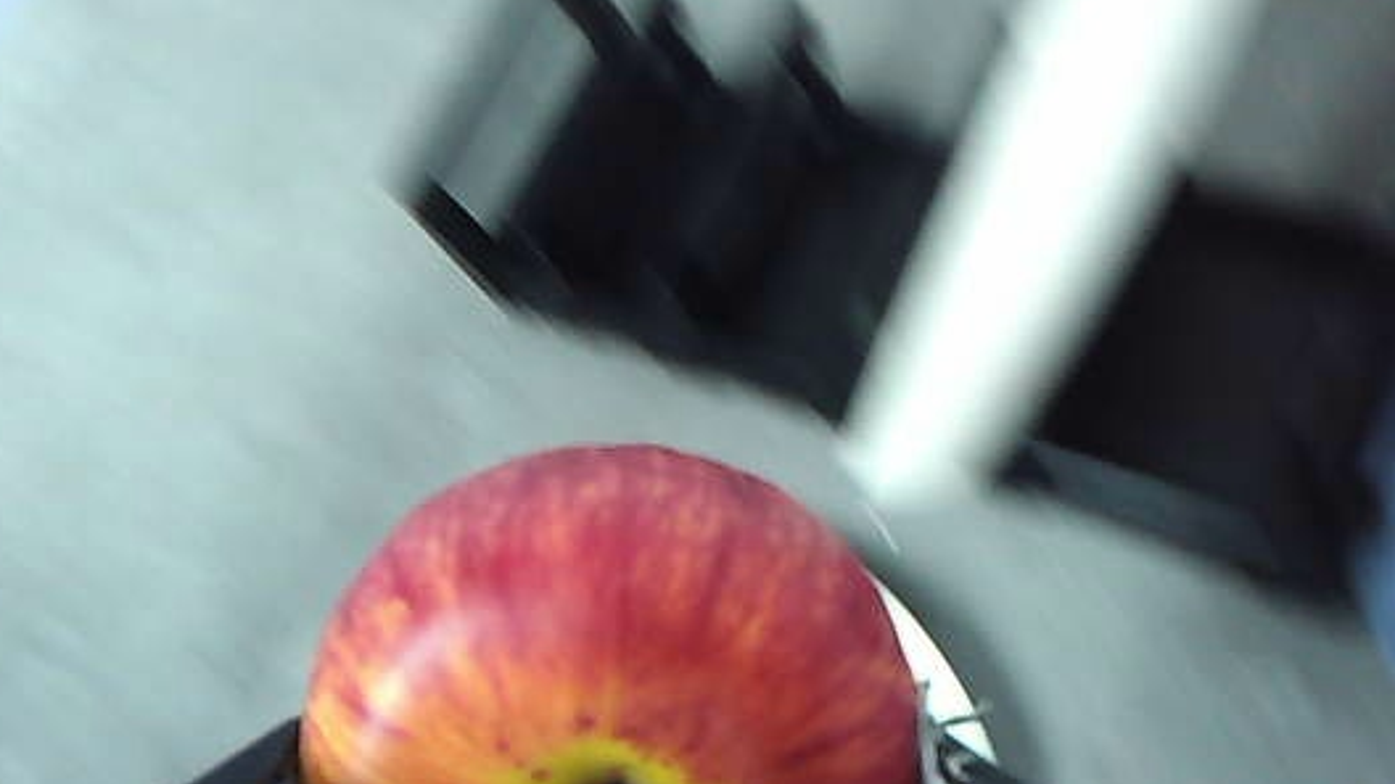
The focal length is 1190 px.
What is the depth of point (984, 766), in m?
0.120
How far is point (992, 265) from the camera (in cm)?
24.5
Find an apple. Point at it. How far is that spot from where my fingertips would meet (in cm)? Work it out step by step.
Where the fingertips would meet: at (614, 751), depth ≈ 13.4 cm
Apple: at (608, 721), depth ≈ 10.8 cm
Forward = object depth - fingertip depth = 10.8 - 13.4 = -2.6 cm
Right of the fingertips ≈ 0.0 cm
Down from the fingertips ≈ -0.8 cm
Straight-line distance = √(forward² + right² + down²) = √((-2.6)² + 0.0² + (-0.8)²) = 2.7 cm
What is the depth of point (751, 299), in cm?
44.5
